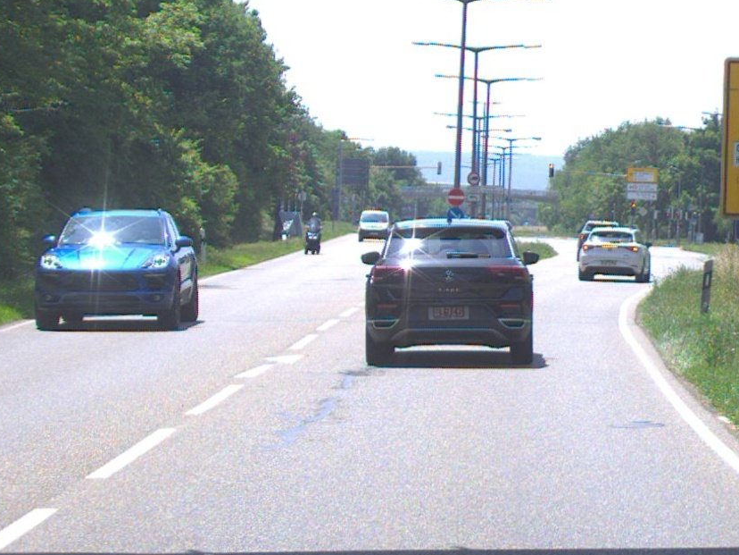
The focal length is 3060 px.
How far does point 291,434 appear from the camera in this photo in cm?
2138

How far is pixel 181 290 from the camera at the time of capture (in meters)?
42.3

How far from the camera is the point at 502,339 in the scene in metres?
30.9

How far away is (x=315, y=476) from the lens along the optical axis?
18.1m

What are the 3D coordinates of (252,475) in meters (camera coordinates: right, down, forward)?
(-0.68, 1.16, 17.98)

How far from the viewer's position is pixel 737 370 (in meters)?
28.8

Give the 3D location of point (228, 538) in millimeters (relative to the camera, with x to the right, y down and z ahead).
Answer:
(-661, 1223, 14496)

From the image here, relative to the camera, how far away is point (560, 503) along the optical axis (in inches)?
642

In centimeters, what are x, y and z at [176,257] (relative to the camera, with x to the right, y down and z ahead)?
(-265, -27, 4225)

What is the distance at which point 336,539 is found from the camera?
1446 cm

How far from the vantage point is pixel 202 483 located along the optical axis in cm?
1719

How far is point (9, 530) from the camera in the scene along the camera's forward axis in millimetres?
14744
